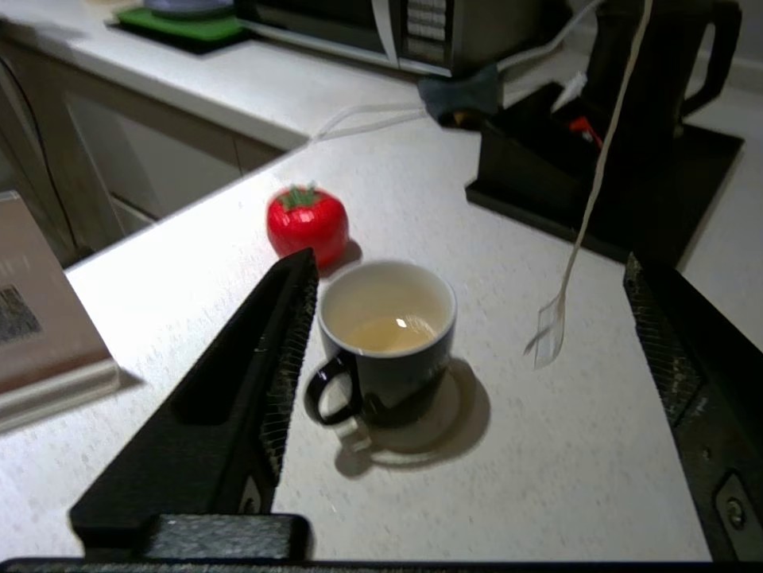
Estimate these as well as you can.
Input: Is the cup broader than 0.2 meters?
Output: no
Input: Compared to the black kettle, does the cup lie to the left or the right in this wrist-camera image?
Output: left
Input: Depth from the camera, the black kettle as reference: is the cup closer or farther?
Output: closer
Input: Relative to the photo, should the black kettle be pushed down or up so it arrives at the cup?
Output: down
